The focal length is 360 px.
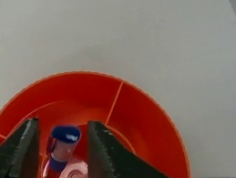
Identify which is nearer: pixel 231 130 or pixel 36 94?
pixel 36 94

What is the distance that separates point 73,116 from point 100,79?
58 mm

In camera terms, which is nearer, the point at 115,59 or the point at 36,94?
the point at 36,94

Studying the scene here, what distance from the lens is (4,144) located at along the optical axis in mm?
109

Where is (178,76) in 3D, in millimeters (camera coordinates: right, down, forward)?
(61, -13, 387)

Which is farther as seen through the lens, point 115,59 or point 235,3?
point 235,3

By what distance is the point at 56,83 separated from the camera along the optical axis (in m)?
0.272

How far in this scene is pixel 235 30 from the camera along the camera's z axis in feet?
1.367

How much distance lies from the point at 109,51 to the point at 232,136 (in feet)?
0.491

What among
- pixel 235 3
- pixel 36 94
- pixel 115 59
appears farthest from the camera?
pixel 235 3

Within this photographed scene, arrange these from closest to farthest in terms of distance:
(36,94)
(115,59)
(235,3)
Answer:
(36,94), (115,59), (235,3)

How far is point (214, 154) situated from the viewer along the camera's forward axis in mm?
371

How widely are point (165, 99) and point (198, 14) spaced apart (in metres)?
0.110

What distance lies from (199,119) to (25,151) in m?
0.295

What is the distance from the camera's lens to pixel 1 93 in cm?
34.0

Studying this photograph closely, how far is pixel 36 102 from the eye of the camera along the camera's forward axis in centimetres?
27.7

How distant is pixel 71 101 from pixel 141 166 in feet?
0.714

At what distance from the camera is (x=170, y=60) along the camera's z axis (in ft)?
1.284

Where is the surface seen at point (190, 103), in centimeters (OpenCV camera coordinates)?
(7.2, 1.5, 38.1)

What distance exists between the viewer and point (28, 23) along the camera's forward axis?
368mm

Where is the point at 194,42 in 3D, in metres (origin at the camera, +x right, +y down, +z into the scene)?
(0.081, -0.051, 0.403)

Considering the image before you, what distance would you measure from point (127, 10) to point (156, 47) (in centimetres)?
5.2

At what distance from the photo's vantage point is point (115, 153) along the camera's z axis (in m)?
0.104
